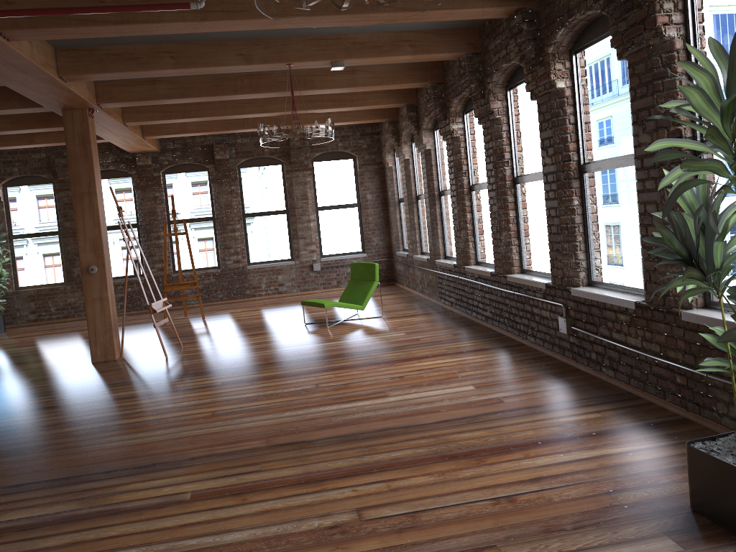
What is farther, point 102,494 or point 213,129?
point 213,129

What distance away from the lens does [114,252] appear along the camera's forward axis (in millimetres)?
12528

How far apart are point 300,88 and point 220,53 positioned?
5.64 feet

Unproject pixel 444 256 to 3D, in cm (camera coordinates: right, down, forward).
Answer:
(118, 16, 984)

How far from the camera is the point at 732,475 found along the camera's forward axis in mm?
2641

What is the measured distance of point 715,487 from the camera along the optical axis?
2743 millimetres

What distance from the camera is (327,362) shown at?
21.6 ft

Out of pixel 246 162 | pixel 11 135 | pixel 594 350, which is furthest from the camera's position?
pixel 246 162

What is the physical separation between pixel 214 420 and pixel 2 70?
145 inches

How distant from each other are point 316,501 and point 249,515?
0.35 metres

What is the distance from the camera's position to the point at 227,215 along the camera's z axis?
41.7ft

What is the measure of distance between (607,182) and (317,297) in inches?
310

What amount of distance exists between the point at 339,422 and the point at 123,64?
13.7ft

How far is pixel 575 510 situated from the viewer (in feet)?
9.87

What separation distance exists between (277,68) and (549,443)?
4732 mm

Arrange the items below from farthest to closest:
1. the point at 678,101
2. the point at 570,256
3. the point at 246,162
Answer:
the point at 246,162 > the point at 570,256 > the point at 678,101

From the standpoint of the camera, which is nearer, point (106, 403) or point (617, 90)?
point (617, 90)

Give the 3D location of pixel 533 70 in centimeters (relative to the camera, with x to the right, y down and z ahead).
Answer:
(147, -157, 566)

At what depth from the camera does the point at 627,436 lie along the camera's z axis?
385 cm

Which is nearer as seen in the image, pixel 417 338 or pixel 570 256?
pixel 570 256

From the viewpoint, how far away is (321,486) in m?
3.56

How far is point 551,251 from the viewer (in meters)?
5.80

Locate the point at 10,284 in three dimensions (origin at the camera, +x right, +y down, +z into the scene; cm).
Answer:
(-682, 72, 1214)
